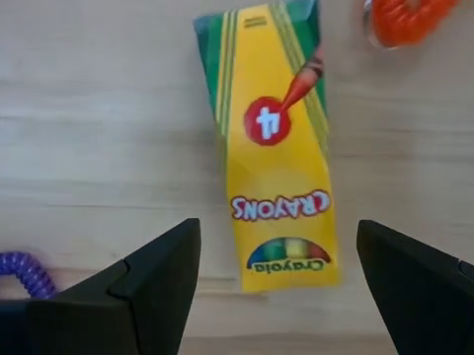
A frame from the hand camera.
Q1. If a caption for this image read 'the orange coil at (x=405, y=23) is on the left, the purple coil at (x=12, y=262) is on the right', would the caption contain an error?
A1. yes

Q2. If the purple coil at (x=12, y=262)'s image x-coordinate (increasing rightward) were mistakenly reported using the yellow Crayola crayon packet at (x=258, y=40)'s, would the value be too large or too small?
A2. too large

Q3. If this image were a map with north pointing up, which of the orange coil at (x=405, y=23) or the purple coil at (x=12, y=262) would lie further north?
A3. the orange coil

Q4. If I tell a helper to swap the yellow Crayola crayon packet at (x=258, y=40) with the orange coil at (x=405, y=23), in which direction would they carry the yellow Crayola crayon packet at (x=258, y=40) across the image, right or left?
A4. right

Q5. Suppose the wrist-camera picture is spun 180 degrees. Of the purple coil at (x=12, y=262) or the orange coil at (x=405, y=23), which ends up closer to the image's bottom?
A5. the orange coil

